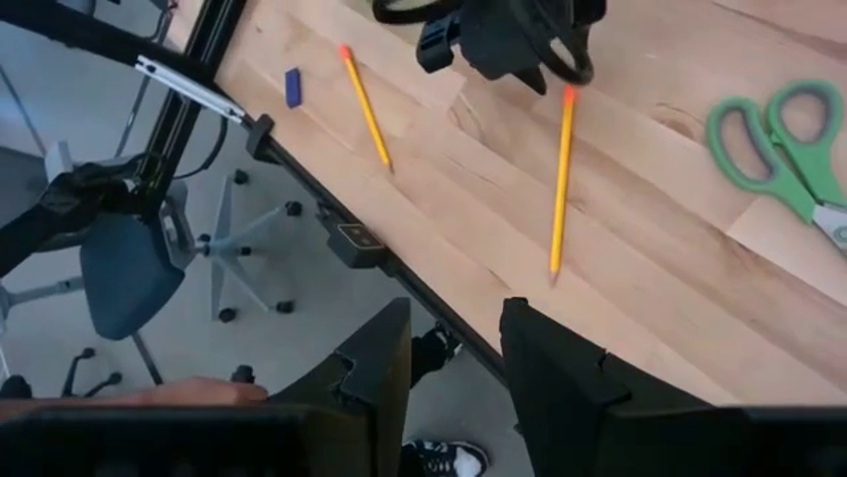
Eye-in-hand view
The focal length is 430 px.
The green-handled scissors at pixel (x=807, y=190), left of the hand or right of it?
right
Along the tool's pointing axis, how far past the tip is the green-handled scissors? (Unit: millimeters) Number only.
188
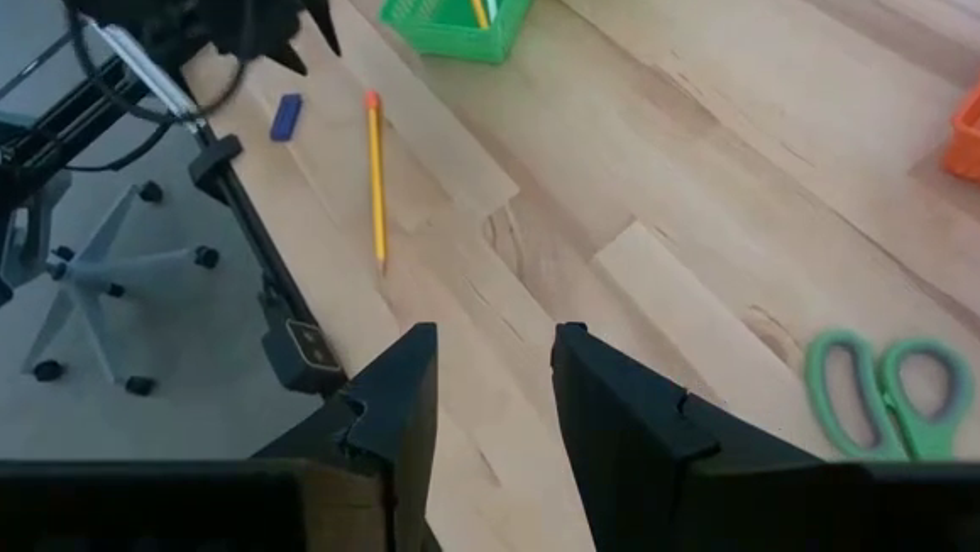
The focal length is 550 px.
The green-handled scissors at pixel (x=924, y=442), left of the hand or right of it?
right
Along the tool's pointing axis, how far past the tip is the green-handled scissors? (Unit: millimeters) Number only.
138
